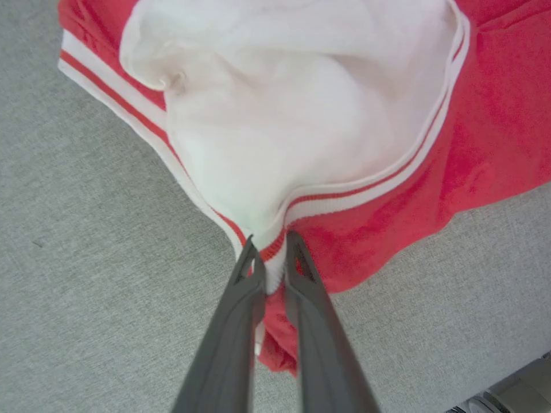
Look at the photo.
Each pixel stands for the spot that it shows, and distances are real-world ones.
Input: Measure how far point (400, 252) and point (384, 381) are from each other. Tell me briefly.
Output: Around 8.5 cm.
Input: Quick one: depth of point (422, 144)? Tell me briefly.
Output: 13.5 cm.
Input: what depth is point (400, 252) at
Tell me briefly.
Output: It's about 15.6 cm away.
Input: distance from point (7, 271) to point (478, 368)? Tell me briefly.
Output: My estimate is 28.6 cm.
